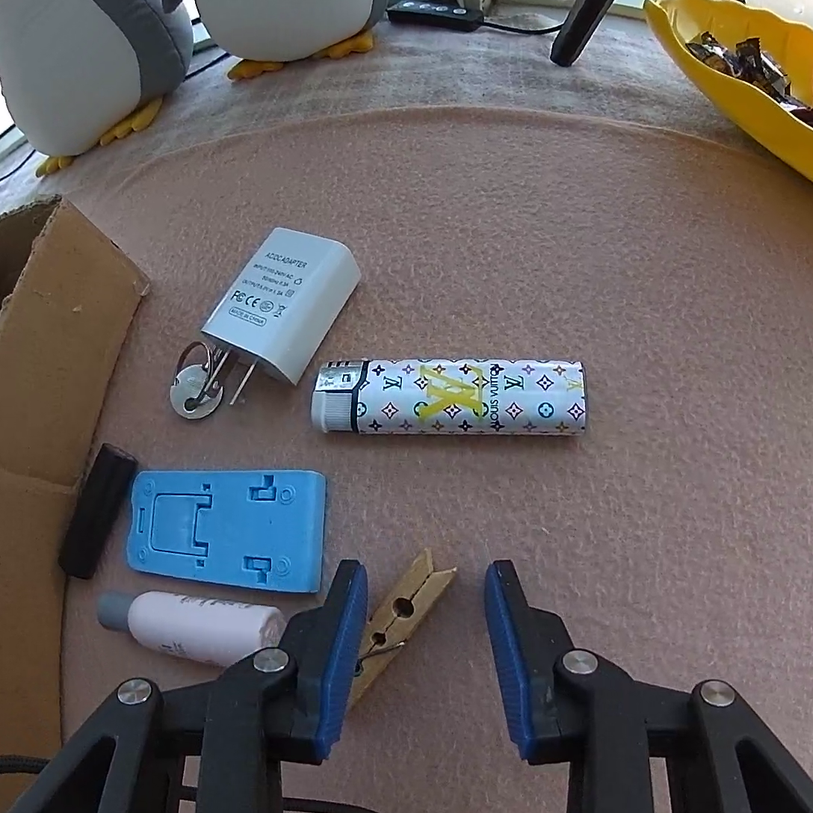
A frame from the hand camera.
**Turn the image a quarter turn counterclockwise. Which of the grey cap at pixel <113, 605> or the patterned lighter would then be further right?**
the grey cap

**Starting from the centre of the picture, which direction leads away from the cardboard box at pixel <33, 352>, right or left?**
right

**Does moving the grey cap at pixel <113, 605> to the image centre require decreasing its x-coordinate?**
no

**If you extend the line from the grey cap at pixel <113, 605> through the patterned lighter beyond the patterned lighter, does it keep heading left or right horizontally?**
right

